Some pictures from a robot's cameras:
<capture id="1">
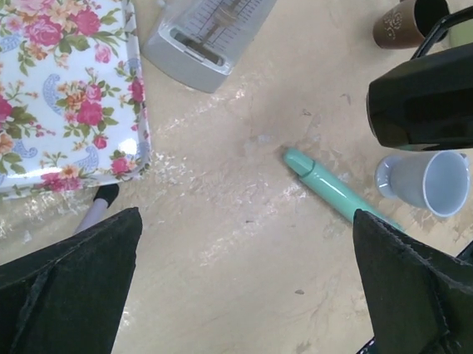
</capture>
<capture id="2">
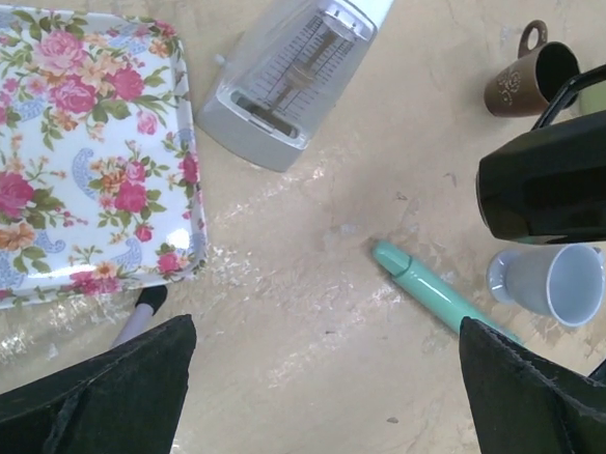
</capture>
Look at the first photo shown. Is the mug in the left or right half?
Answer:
Right.
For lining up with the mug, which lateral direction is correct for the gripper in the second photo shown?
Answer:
Right.
